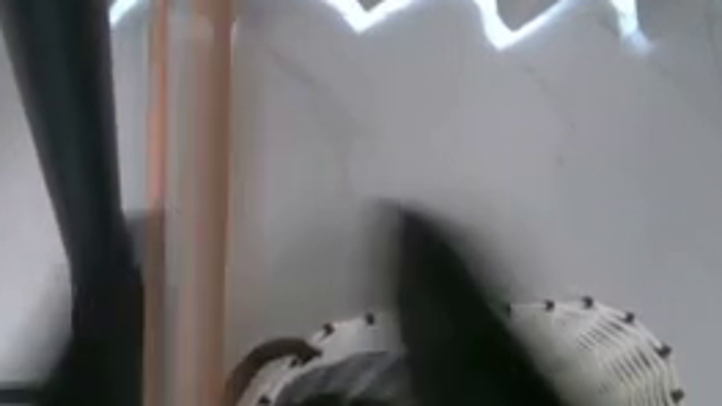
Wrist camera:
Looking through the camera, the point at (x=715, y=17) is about 134.7 centimeters away.
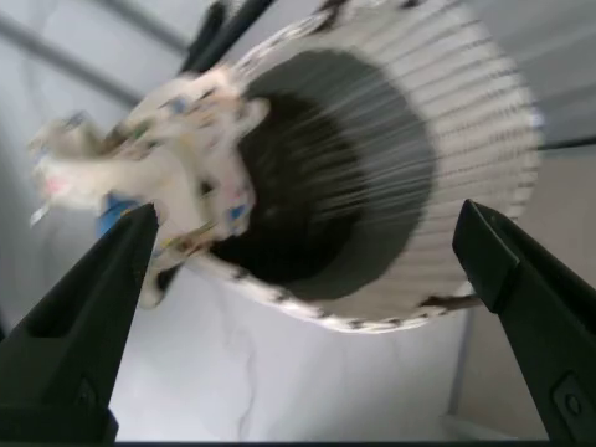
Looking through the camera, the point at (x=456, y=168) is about 64.5 centimeters away.
